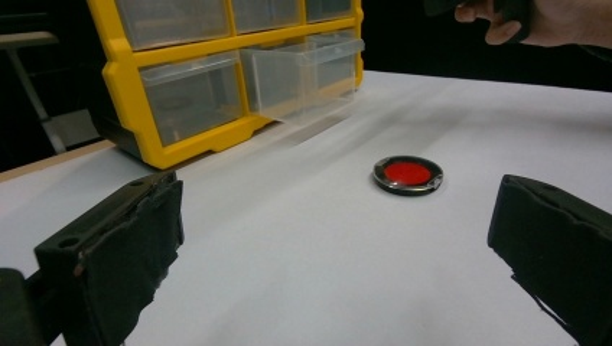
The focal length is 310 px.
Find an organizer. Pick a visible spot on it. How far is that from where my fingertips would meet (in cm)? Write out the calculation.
Where the fingertips would meet: pixel (332, 193), depth ≈ 11.4 cm
Organizer: pixel (221, 67), depth ≈ 34.5 cm
Ahead = object depth - fingertip depth = 34.5 - 11.4 = 23.1 cm
Right of the fingertips ≈ -10.3 cm
Down from the fingertips ≈ -12.5 cm
Distance = √(ahead² + right² + down²) = √(23.1² + (-10.3)² + (-12.5)²) = 28.2 cm
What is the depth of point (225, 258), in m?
0.215
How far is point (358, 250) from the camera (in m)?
0.214
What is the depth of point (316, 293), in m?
0.185
